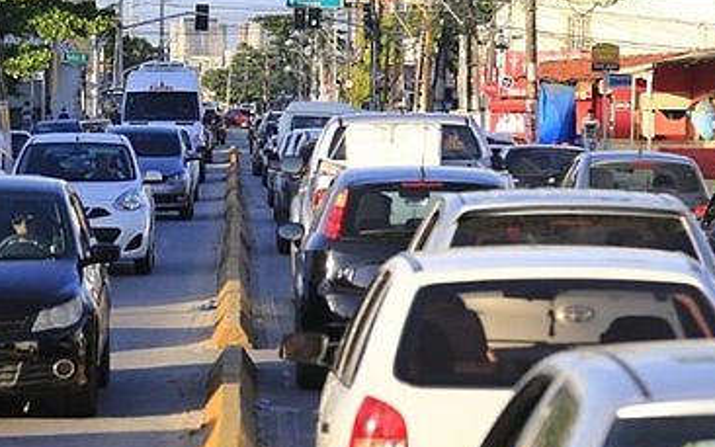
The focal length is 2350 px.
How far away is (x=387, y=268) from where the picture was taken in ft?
29.8

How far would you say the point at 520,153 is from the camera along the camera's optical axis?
3555 centimetres

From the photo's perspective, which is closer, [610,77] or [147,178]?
[147,178]

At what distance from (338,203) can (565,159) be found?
62.2ft

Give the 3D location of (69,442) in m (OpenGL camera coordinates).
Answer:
(-1.79, -1.36, -14.54)

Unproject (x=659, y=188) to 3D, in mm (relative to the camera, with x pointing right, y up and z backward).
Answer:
(3357, 390, -26265)

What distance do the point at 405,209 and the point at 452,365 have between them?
27.7ft

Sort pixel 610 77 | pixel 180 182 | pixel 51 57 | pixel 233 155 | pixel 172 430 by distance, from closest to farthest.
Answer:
pixel 172 430 < pixel 180 182 < pixel 610 77 < pixel 233 155 < pixel 51 57

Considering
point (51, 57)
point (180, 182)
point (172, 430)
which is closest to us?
point (172, 430)

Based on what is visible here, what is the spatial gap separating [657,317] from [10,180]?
9.39 meters

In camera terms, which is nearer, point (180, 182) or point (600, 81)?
point (180, 182)

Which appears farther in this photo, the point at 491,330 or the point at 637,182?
the point at 637,182

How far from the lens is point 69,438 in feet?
48.3

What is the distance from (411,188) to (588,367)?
38.0 feet

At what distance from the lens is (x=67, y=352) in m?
15.0

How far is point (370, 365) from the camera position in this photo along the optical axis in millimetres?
8289

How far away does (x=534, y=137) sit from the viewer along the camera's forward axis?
2374 inches

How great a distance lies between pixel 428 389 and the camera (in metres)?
8.15

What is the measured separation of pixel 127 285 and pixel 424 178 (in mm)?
10917

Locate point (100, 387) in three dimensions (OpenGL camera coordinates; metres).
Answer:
(-1.87, -1.19, -17.00)

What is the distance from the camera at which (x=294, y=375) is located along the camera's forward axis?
17.5 metres

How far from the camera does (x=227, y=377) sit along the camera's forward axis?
15931 millimetres

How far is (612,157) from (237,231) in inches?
345
